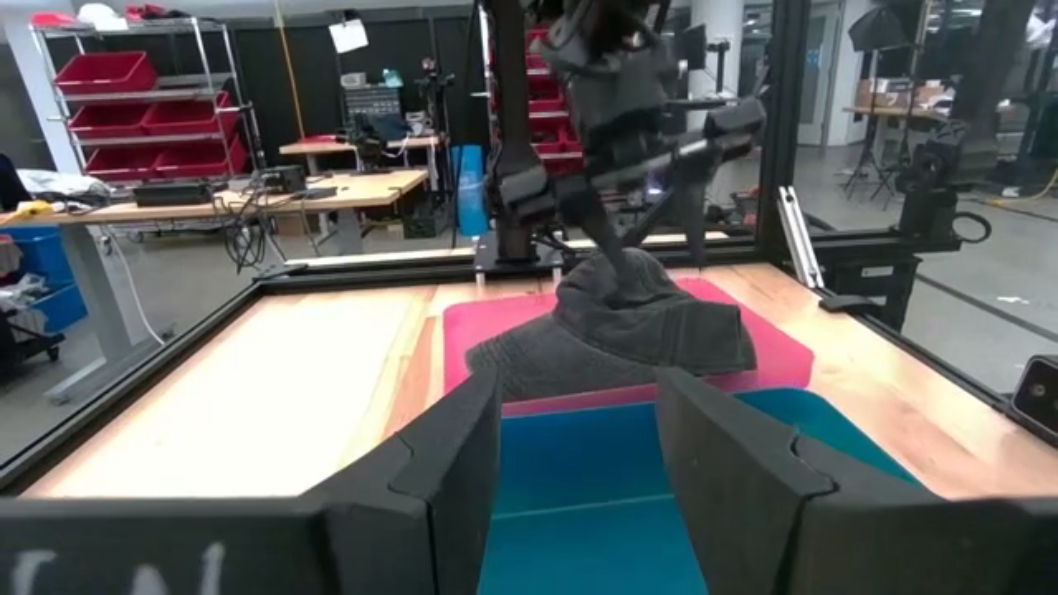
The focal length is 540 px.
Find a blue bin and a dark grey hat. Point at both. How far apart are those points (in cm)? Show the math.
Blue bin: at (586, 531), depth: about 31.4 cm
Dark grey hat: at (630, 328), depth: about 37.2 cm
Gap in the image plane: about 12.2 cm
Depth gap = 37.2 - 31.4 = 5.8 cm
Total distance = sqrt(gap in the image plane^2 + depth gap^2) = sqrt(12.2^2 + 5.8^2) = 13.5 cm
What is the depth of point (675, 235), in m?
0.869
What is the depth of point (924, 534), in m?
0.043
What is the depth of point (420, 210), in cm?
260.9
